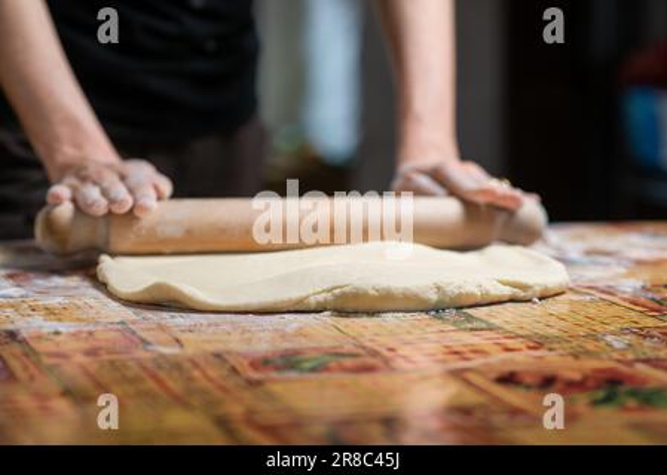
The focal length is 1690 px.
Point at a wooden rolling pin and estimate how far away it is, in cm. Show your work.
Location: (241, 224)
Opposite edges: (36, 229), (544, 220)
Span in the image = √((544 − 36)² + (229 − 220)²) = 508 px
Real span ≈ 42.8 cm
Distance from the camera = focal length × real span ÷ span in the image = 1690 × 42.8 ÷ 508 = 142.4 cm
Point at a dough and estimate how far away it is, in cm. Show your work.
Location: (334, 278)
Opposite edges: (103, 278), (566, 273)
Span in the image = √((566 − 103)² + (278 − 273)²) = 463 px
Real span ≈ 35.4 cm
Distance from the camera = focal length × real span ÷ span in the image = 1690 × 35.4 ÷ 463 = 129.2 cm
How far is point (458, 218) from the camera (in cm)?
146.0
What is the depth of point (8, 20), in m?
1.487
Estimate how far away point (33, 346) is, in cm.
115.0
